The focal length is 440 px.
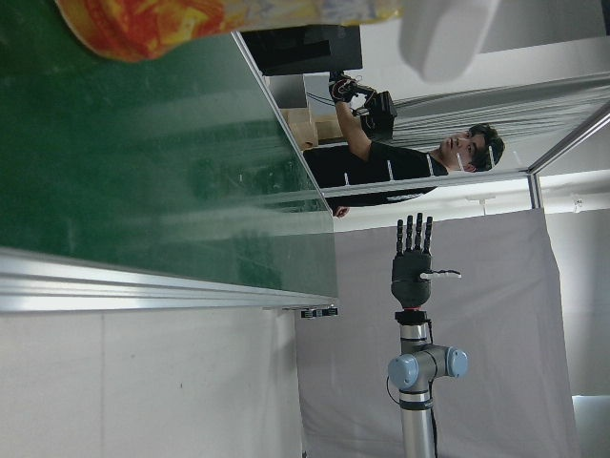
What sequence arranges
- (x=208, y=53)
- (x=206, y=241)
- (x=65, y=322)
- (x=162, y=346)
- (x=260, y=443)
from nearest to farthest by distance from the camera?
(x=206, y=241) → (x=208, y=53) → (x=65, y=322) → (x=162, y=346) → (x=260, y=443)

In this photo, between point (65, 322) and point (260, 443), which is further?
point (260, 443)

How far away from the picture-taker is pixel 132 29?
0.599 ft

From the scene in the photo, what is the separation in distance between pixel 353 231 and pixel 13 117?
1.56 meters

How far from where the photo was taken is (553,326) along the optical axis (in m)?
1.52

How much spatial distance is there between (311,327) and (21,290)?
1.56 meters

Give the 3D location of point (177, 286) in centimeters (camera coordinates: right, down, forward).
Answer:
(-8.0, 3.6, 27.4)

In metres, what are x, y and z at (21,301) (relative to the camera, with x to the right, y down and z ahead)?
(-0.102, 0.026, 0.156)

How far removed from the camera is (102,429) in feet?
1.66

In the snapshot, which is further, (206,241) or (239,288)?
(239,288)

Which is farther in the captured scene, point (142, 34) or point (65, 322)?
point (65, 322)

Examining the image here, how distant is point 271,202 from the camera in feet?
1.81

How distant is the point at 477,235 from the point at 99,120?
1.59 metres

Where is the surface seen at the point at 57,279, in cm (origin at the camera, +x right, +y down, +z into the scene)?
(-9.8, 2.0, 17.3)

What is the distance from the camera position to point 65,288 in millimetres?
177

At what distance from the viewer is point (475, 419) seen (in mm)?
1529

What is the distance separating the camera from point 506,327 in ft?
5.09

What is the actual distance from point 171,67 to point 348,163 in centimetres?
173.0

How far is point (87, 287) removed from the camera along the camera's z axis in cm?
19.0

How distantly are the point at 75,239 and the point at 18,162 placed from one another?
39mm

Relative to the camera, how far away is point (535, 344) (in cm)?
152.6

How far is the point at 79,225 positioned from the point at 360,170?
181.8 cm

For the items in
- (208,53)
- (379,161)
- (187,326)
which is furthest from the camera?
(379,161)
